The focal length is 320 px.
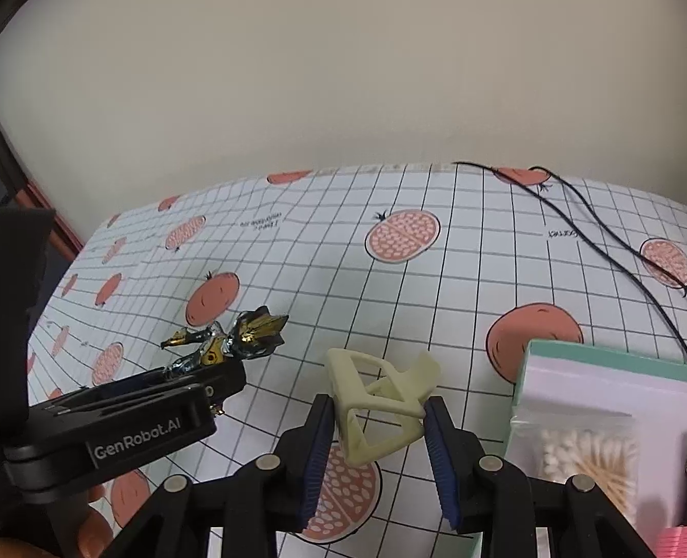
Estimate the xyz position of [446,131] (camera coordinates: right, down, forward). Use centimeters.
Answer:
(12.0, -18.6, 34.4)

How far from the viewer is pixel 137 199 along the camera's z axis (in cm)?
68.3

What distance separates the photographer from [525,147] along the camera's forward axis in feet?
1.022

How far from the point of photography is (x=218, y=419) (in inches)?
8.20

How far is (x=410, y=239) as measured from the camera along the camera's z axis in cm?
26.6

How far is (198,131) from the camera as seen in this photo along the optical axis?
46.8 cm

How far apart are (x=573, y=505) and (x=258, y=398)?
20.5 centimetres

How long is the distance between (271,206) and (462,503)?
35.5 cm

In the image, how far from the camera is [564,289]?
190 mm

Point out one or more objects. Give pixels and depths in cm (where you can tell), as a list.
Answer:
- cream plastic bracket (380, 411)
- tabletop (472, 267): 22.8 cm
- box (626, 370): 12.2 cm

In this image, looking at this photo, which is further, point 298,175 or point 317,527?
point 298,175

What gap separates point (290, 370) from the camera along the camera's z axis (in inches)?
8.56

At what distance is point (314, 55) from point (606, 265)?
38.6 centimetres

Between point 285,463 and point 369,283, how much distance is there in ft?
0.600

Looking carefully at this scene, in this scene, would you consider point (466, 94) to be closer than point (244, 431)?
No

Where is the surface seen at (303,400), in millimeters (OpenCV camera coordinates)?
(-28, 80, 199)

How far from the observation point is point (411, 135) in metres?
0.366

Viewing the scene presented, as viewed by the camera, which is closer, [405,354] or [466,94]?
[405,354]
